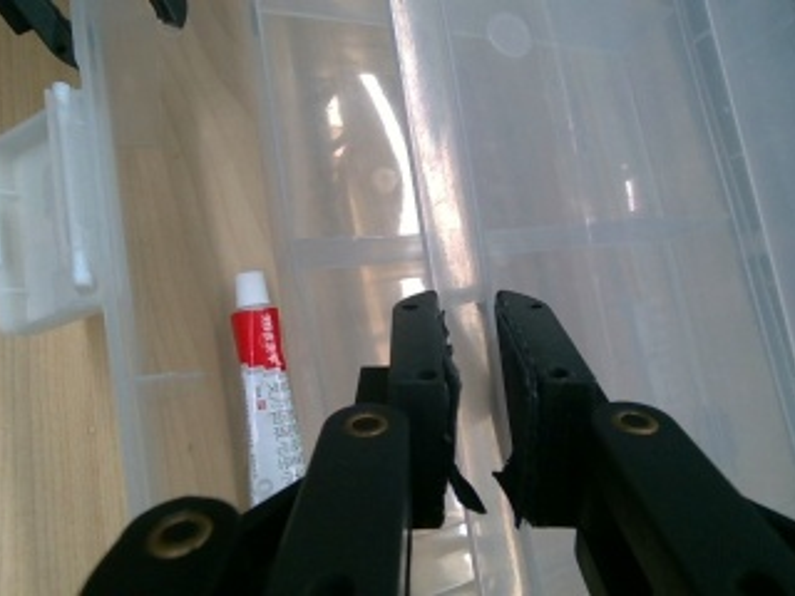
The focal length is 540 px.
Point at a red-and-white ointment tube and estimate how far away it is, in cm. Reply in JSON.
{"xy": [274, 440], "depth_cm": 23.6}
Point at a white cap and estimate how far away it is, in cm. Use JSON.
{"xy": [252, 291], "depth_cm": 24.3}
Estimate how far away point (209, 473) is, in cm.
23.9
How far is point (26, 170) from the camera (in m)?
0.18
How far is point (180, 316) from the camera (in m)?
0.25
